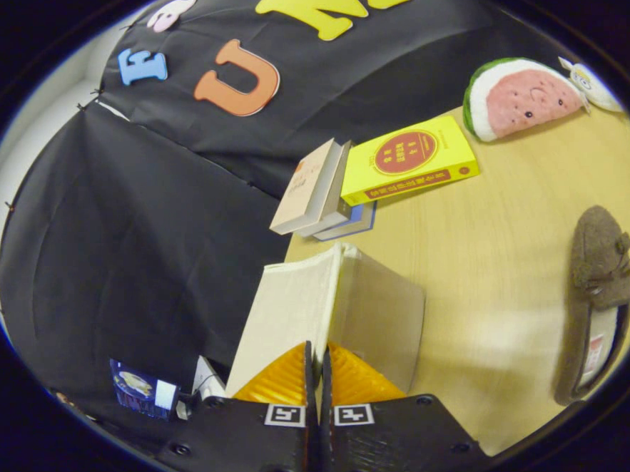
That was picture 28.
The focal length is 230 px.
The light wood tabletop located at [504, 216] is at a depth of 24 cm.
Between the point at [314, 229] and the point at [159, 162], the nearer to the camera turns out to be the point at [314, 229].
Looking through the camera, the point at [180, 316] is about 88 cm away.
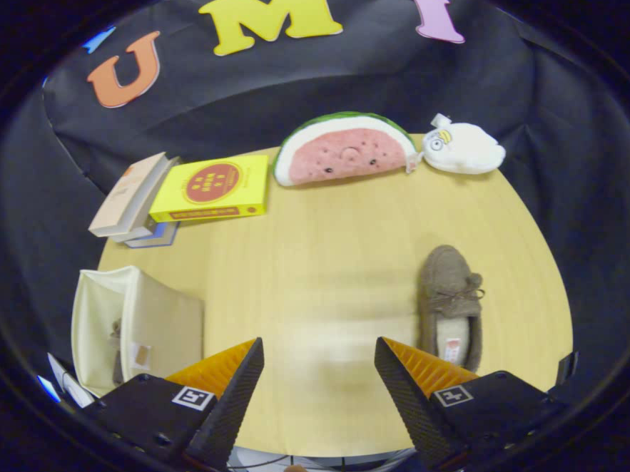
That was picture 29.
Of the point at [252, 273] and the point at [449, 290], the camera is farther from the point at [252, 273].
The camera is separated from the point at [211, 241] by 43 cm.
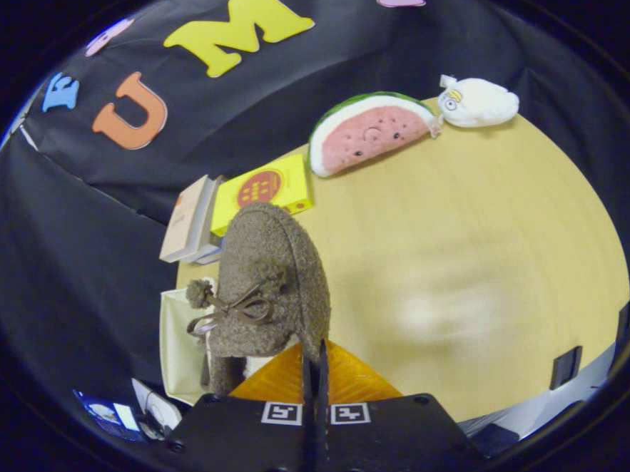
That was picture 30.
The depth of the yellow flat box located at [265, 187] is 53 cm.
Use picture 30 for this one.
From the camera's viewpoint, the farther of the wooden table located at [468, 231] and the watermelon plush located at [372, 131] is the watermelon plush.
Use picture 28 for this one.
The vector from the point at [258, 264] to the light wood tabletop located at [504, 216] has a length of 97 cm.
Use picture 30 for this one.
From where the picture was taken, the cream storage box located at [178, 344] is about 35 cm away.
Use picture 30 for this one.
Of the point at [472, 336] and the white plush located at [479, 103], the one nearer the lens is the point at [472, 336].
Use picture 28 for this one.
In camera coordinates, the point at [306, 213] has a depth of 46 cm.
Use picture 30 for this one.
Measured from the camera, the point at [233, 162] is 78 cm away.
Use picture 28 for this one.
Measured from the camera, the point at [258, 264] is 104 cm away.
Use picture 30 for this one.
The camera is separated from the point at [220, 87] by 51 cm.
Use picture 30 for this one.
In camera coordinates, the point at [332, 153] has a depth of 44 cm.
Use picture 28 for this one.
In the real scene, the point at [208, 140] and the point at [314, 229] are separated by 73 cm, point to point.
